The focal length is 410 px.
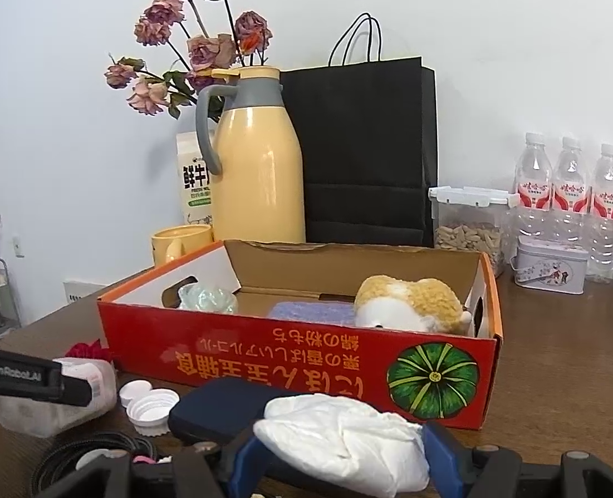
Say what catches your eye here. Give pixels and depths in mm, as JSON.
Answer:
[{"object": "black bag", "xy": [369, 152], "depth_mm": 621}, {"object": "plain white wall", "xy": [542, 40], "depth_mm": 546}, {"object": "white cloth", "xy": [347, 444], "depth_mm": 116}, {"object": "yellow jug", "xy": [258, 163], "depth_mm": 559}, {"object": "red carton", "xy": [291, 369], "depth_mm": 277}, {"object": "dark wood table", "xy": [597, 374], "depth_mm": 292}]

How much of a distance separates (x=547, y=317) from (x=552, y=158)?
30.5 centimetres

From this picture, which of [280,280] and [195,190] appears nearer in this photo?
[280,280]

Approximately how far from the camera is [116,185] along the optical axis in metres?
1.062

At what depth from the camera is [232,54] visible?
62.0 cm

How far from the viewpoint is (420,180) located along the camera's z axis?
0.587m

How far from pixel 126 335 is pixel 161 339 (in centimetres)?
4.3

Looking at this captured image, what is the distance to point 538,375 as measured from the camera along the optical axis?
0.302 m

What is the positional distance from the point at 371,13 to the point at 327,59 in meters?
0.123

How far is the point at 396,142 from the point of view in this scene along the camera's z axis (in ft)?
1.947

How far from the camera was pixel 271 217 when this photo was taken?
57.8cm

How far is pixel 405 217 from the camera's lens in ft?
2.003

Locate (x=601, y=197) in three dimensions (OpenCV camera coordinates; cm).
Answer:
(44.1, -10.2, 51.6)

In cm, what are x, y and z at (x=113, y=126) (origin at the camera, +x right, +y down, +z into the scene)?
(-52.7, -35.7, 102.3)

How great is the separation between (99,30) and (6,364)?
118.2cm

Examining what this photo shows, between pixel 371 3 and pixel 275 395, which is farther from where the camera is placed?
pixel 371 3

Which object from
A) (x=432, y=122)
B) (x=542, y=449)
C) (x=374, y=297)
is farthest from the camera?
(x=432, y=122)

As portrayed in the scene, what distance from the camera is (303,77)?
659 millimetres
